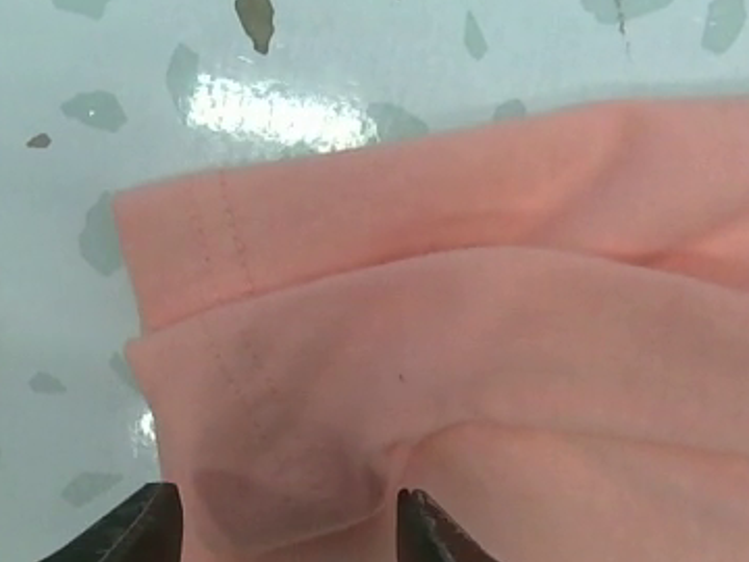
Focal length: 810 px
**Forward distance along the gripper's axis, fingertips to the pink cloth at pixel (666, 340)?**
Close to 2.6 centimeters.

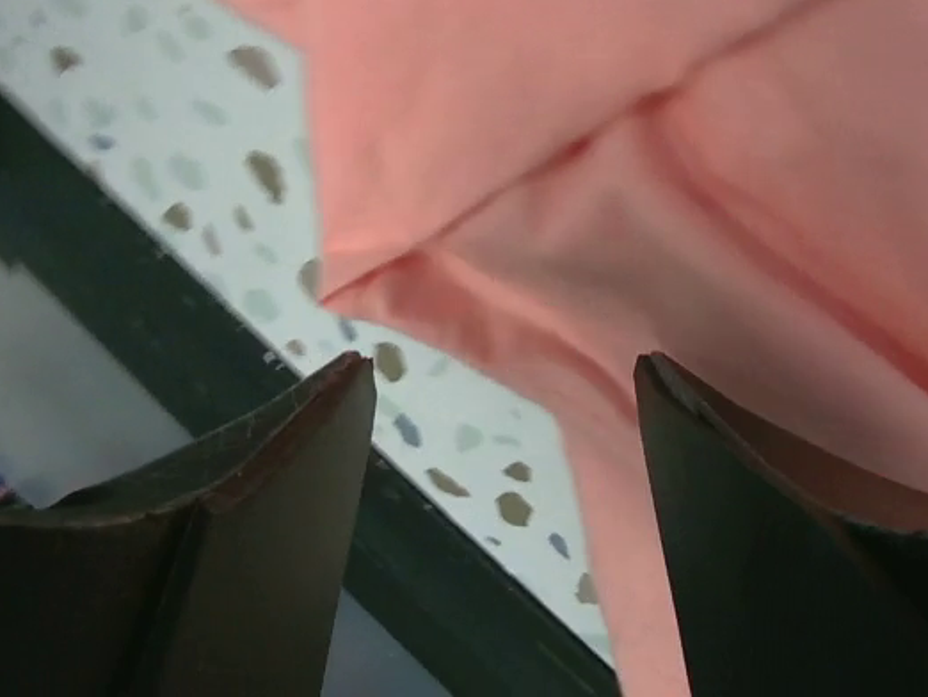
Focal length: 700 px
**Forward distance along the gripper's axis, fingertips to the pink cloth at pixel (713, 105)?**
Close to 3.0 centimeters.

